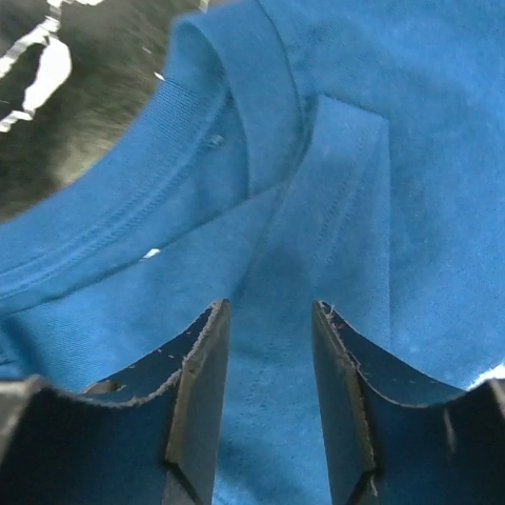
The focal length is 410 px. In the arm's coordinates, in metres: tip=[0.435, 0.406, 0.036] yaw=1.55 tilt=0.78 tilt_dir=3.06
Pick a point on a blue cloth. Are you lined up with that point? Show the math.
Blue cloth: pixel (389, 160)
Going straight down, the gripper lands at: (267, 304)
Gap right in the image ≈ 0.047 m
Gap up in the image ≈ 0.055 m
Image right, in the arm's axes = (cos(yaw), sin(yaw)) = (cos(1.55), sin(1.55)) = (0.021, 1.000)
Image up, in the arm's axes = (-sin(yaw), cos(yaw)) = (-1.000, 0.021)
Move = gap right × image right + gap up × image up = 0.047 × (0.021, 1.000) + 0.055 × (-1.000, 0.021) = (-0.054, 0.048) m
Target = tip + move = (0.435, 0.406) + (-0.054, 0.048) = (0.381, 0.454) m
Length of the move = √((-0.054)² + 0.048²) = 0.072 m
Lined up (within 0.02 m)? 0.072 ≥ 0.02, so no
